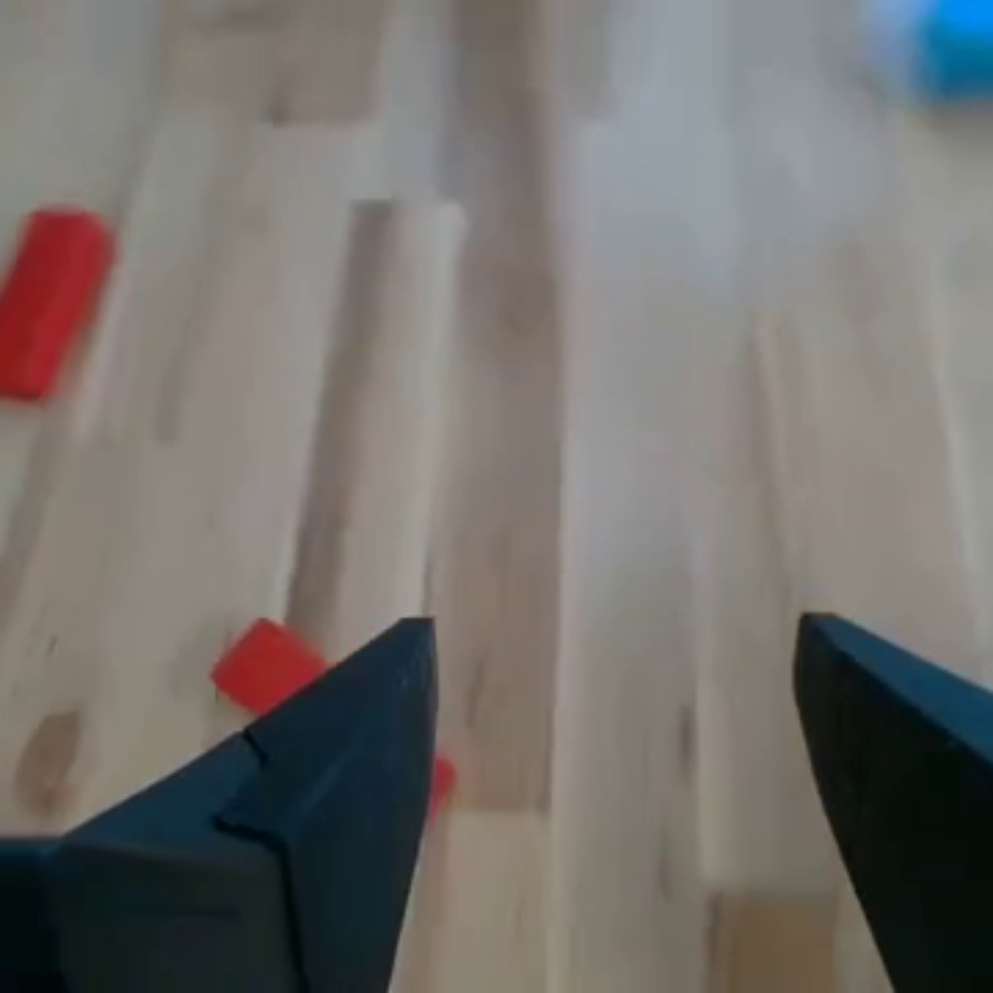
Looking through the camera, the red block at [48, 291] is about 12.8 inches away.
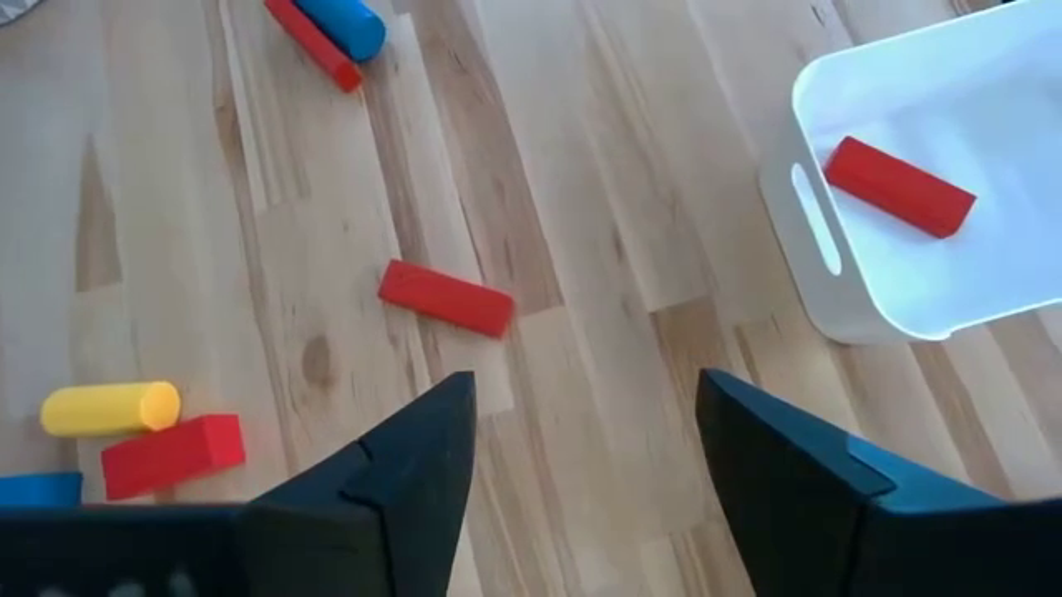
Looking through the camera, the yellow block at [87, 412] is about 11.7 inches away.
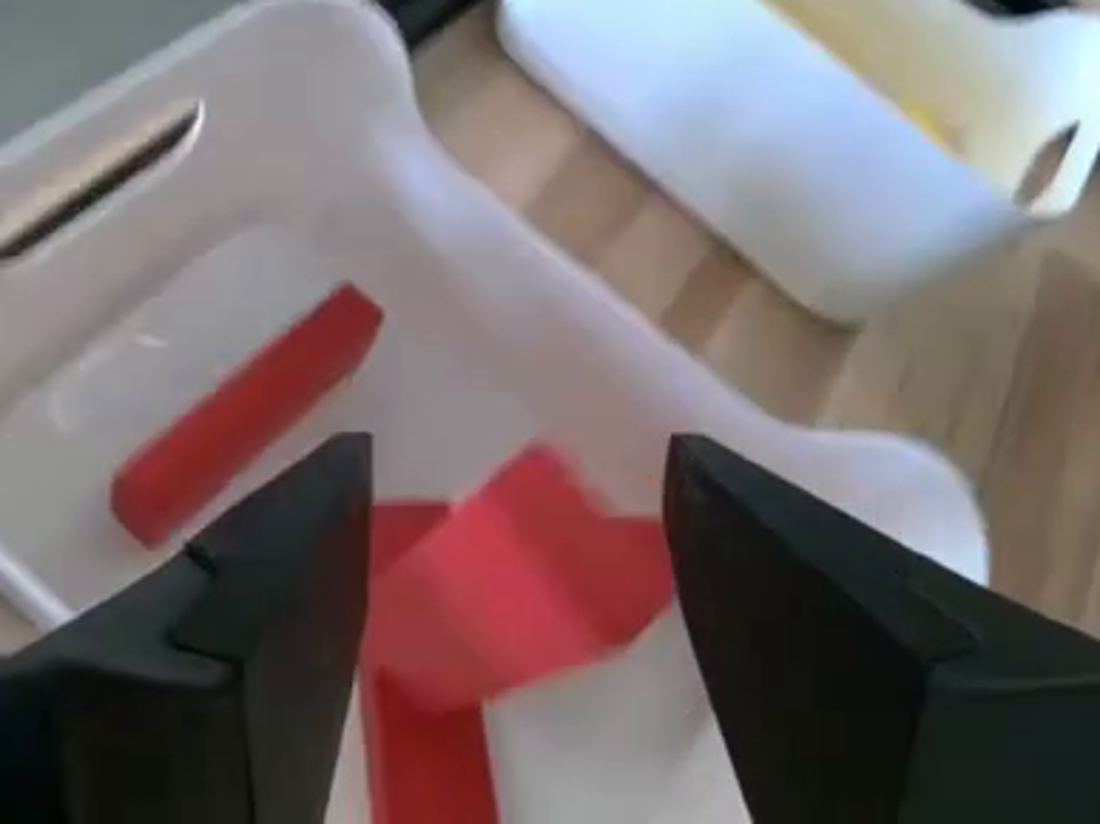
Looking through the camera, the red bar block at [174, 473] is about 8.1 inches away.
